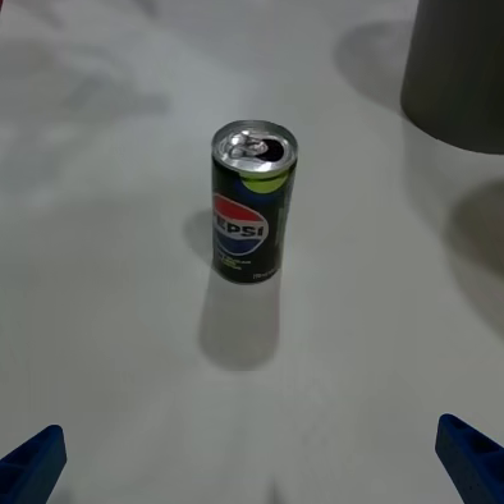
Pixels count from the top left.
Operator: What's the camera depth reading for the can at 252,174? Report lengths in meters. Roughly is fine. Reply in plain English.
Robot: The estimated depth of the can at 252,174 from the camera is 0.28 m.
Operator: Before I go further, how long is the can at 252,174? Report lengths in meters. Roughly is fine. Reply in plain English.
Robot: The real-world length of the can at 252,174 comes to approximately 0.11 m.
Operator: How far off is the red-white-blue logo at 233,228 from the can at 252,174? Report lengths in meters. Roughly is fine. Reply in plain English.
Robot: The direct distance between the can at 252,174 and the red-white-blue logo at 233,228 works out to 0.04 m.
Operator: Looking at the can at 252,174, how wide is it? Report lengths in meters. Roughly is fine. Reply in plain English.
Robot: A gripper closing on the can at 252,174 needs an opening of about 0.05 m.
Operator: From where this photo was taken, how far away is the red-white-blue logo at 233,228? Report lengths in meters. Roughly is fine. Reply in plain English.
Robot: The distance from the camera to the red-white-blue logo at 233,228 is 0.32 m.
